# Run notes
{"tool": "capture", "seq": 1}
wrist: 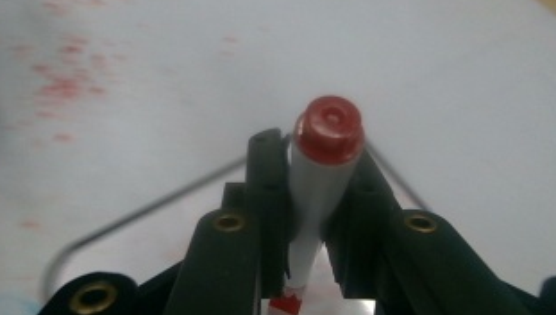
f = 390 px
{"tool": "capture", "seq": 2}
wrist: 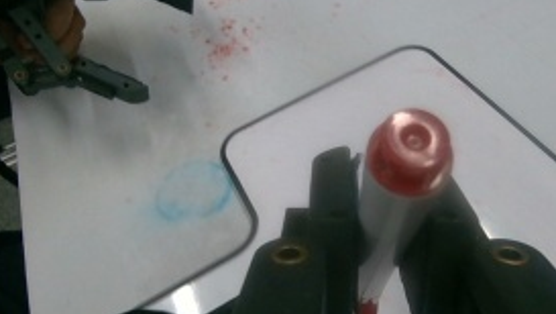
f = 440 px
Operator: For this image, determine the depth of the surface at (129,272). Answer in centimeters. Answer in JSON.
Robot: {"value_cm": 25}
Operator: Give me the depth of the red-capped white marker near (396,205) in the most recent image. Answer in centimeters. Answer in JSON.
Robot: {"value_cm": 7}
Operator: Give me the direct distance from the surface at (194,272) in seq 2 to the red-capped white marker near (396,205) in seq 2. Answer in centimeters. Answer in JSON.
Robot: {"value_cm": 19}
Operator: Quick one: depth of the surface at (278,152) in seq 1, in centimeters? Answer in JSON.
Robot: {"value_cm": 10}
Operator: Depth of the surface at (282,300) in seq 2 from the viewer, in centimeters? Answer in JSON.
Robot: {"value_cm": 6}
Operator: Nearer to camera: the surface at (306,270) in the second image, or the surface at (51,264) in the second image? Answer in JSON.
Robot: {"value": "surface at (306,270) in the second image"}
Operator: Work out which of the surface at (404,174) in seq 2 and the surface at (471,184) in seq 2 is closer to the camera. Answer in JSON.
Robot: {"value": "surface at (404,174) in seq 2"}
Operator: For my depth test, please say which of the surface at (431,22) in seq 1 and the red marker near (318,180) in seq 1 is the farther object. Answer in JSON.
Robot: {"value": "surface at (431,22) in seq 1"}
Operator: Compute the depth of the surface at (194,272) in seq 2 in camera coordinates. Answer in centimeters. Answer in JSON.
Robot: {"value_cm": 24}
